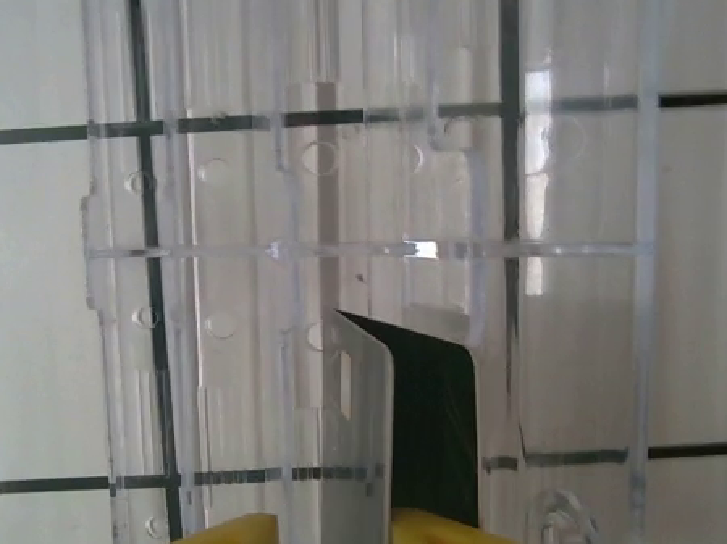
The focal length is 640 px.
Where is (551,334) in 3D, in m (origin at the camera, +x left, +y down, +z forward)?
(-0.053, 0.018, 0.184)

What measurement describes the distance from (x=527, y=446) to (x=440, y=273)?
0.185ft

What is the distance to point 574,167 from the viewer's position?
182 mm

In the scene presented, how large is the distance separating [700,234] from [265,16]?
0.441 feet

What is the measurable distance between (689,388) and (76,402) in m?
0.18

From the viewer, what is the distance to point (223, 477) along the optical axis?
17.9 cm

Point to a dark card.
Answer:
[398,431]

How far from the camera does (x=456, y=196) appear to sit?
7.08 inches

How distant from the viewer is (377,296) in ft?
0.59

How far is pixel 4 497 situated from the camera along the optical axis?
0.17 m

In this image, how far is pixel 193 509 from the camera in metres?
0.18

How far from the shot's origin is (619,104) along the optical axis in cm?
18.2

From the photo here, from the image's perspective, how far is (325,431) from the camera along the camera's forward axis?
7.05 inches

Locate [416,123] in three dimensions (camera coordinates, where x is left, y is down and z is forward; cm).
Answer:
(-1.4, -4.0, 17.8)

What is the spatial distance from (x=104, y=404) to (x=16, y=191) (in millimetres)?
64
